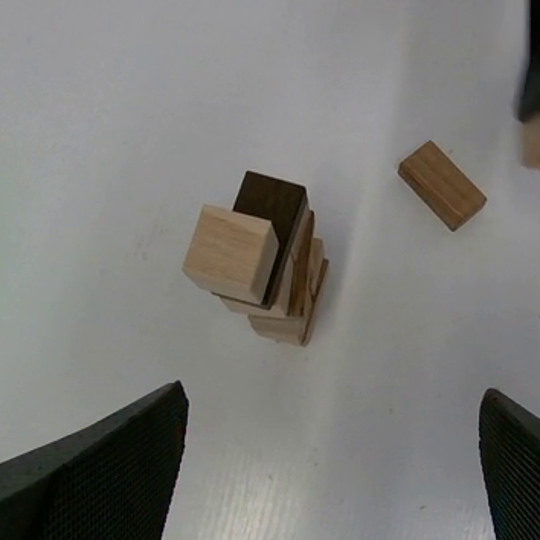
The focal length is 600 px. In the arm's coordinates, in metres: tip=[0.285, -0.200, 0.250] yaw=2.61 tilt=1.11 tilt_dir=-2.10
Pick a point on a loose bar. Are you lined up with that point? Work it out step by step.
Loose bar: at (443, 186)
Where the gripper would land, going straight down: (346, 441)
Offset right in the image ≈ 0.063 m
Offset up in the image ≈ 0.173 m
Image right, in the arm's axes = (cos(yaw), sin(yaw)) = (cos(2.61), sin(2.61)) = (-0.862, 0.507)
Image up, in the arm's axes = (-sin(yaw), cos(yaw)) = (-0.507, -0.862)
Move = offset right × image right + offset up × image up = 0.063 × (-0.862, 0.507) + 0.173 × (-0.507, -0.862) = (-0.142, -0.117) m
Goal = tip + move = (0.285, -0.200) + (-0.142, -0.117) = (0.143, -0.317) m
Length of the move = √((-0.142)² + (-0.117)²) = 0.184 m
Lined up (within 0.02 m)? 0.184 ≥ 0.02, so no
